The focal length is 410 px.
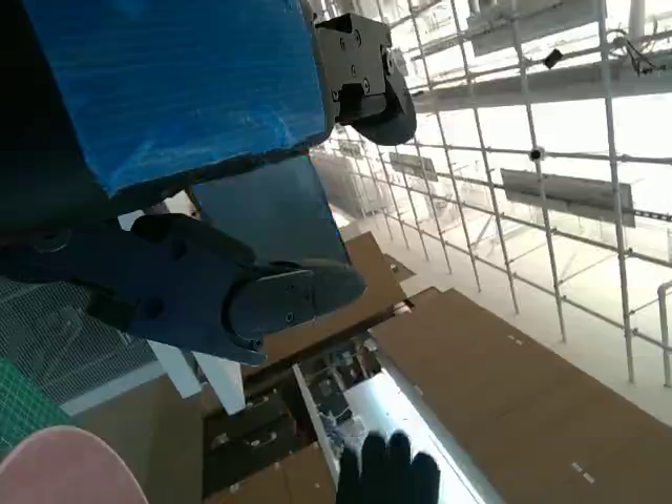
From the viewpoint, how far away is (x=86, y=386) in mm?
1379

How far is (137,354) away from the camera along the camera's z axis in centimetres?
139.5
